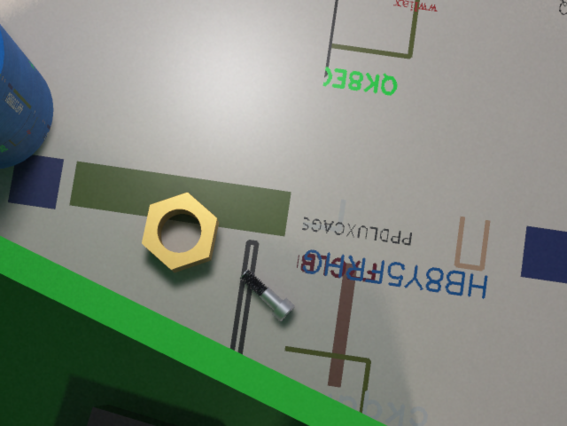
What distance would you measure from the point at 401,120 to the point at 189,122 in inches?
4.89

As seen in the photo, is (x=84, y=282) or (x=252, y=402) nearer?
(x=84, y=282)

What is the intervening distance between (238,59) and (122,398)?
0.680ft

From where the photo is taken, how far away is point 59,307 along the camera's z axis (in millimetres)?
679

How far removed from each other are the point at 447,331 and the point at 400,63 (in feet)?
0.521

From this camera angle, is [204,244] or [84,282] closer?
[84,282]

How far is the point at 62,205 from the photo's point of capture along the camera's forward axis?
0.690 metres

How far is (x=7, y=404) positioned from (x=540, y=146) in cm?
33.9

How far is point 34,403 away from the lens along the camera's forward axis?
67.2 cm

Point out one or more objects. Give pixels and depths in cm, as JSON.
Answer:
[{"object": "bolt", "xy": [268, 295], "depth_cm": 67.3}]

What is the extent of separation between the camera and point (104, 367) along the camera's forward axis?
2.213 ft

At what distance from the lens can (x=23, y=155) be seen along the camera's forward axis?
2.228 ft

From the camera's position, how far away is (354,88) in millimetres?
699

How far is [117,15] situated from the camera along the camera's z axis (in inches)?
27.79

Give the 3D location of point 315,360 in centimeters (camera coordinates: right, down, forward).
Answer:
(1.8, 8.4, 67.8)

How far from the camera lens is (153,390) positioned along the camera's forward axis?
0.673m

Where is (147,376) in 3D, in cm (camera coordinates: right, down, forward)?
(-7.7, 9.2, 67.4)
